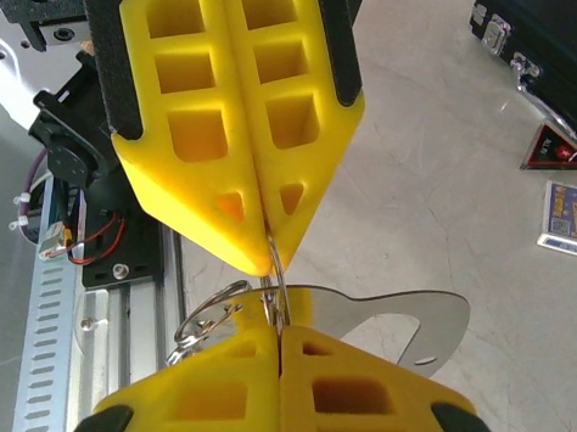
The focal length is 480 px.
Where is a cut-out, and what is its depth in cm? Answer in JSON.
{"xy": [197, 130], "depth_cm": 9.3}
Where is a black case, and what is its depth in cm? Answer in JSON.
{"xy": [576, 26], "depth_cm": 46.8}
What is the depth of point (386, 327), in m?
0.375
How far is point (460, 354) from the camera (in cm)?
36.0
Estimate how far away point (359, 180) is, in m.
0.462
